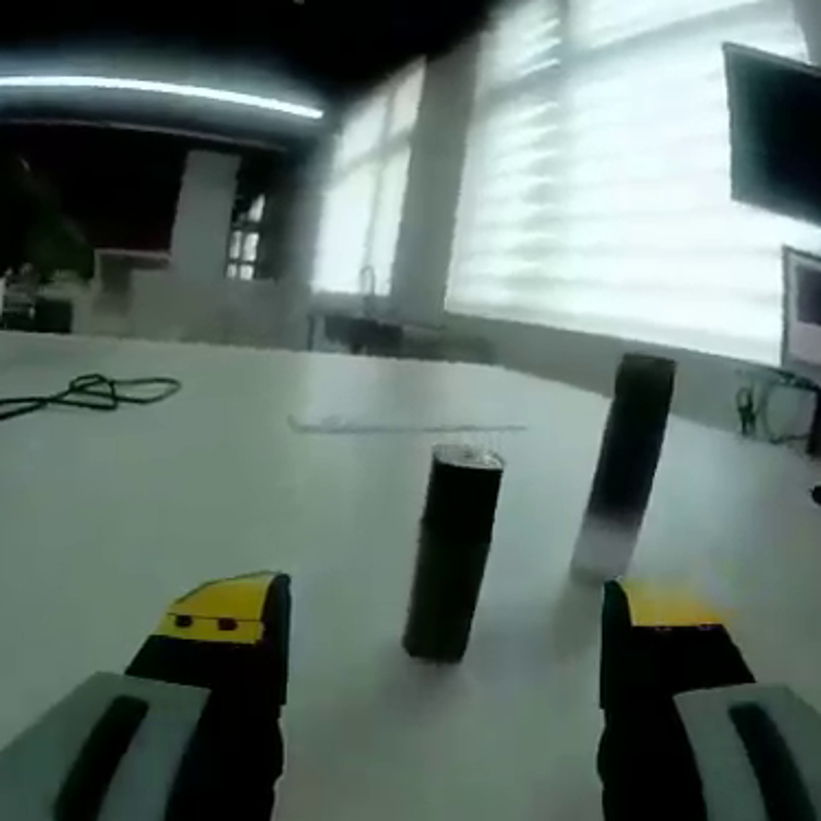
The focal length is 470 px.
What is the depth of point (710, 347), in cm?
116.3
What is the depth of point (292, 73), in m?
3.02
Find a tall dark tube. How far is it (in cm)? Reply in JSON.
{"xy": [465, 478], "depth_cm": 14.2}
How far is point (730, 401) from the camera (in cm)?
109.5
